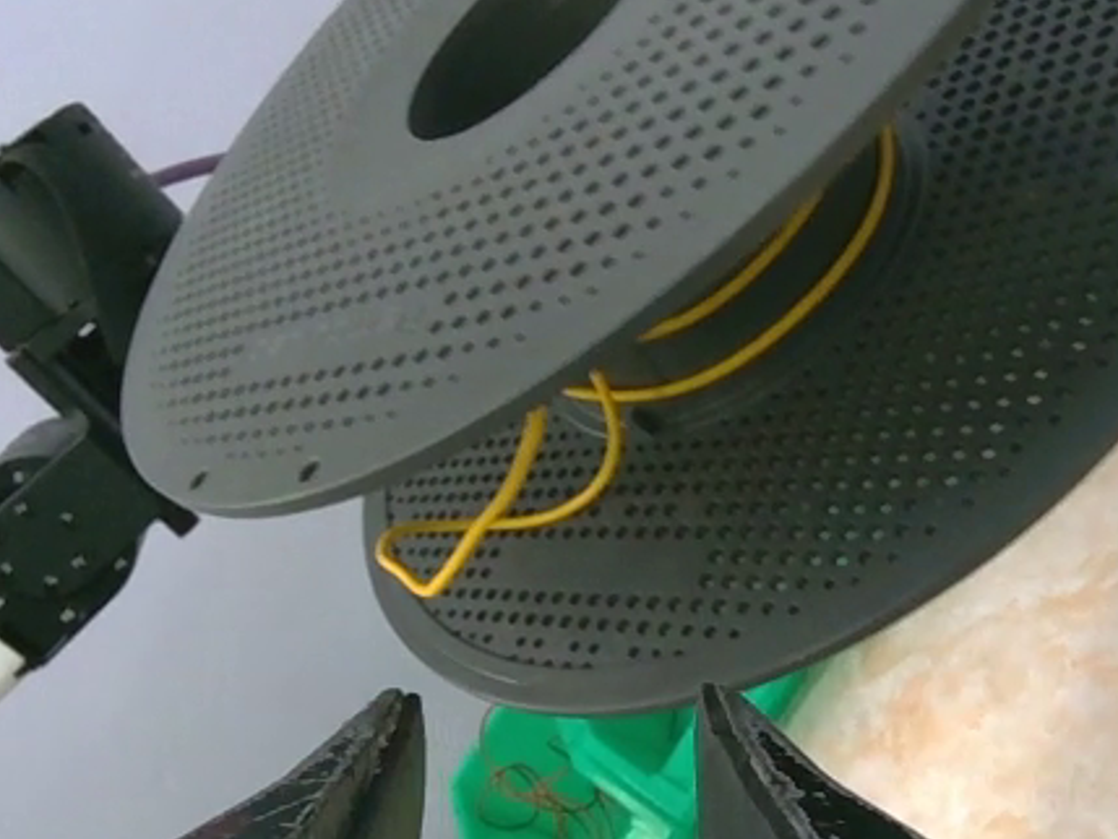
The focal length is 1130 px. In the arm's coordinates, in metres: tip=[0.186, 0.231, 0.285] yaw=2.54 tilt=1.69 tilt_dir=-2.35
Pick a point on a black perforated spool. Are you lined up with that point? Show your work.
Black perforated spool: at (785, 522)
Going straight down, the gripper lands: right of the image
Offset right in the image ≈ 0.022 m (measured parallel to the ground, though from here the point appears left of the landing spot)
Offset up in the image ≈ 0.038 m
Image right, in the arm's axes = (cos(yaw), sin(yaw)) = (cos(2.54), sin(2.54)) = (-0.824, 0.566)
Image up, in the arm's axes = (-sin(yaw), cos(yaw)) = (-0.566, -0.824)
Move = offset right × image right + offset up × image up = 0.022 × (-0.824, 0.566) + 0.038 × (-0.566, -0.824) = (-0.040, -0.019) m
Goal = tip + move = (0.186, 0.231) + (-0.040, -0.019) = (0.146, 0.212) m
Length of the move = √((-0.040)² + (-0.019)²) = 0.044 m
Lined up (within 0.02 m)? 0.044 ≥ 0.02, so no
